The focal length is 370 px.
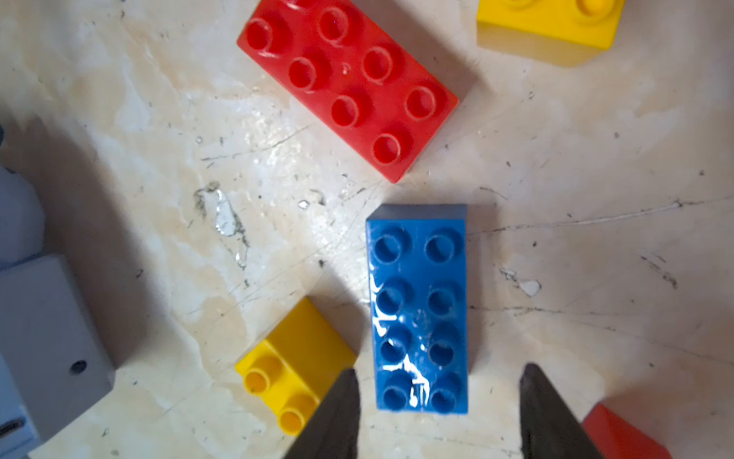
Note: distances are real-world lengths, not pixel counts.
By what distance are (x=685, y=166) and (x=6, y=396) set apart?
228 mm

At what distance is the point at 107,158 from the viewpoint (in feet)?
0.540

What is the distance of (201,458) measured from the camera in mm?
193

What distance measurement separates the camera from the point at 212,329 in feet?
0.565

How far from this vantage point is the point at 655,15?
0.095m

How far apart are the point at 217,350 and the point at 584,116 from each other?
16.7cm

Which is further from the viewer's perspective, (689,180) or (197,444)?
(197,444)

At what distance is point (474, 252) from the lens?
0.132 m

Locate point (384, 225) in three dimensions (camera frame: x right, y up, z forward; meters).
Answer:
(0.007, 0.002, 0.118)

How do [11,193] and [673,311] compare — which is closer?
[673,311]

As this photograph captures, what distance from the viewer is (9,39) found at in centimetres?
16.2

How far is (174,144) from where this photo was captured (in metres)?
0.155

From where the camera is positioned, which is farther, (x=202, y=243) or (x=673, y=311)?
(x=202, y=243)

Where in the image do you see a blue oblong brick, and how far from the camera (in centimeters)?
[418, 313], 12.3 centimeters

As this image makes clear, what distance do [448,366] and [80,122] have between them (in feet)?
0.540

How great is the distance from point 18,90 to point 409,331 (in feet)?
0.578

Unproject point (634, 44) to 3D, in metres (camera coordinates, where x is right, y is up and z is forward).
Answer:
(0.084, 0.054, 0.099)

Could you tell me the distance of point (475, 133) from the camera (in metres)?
0.121
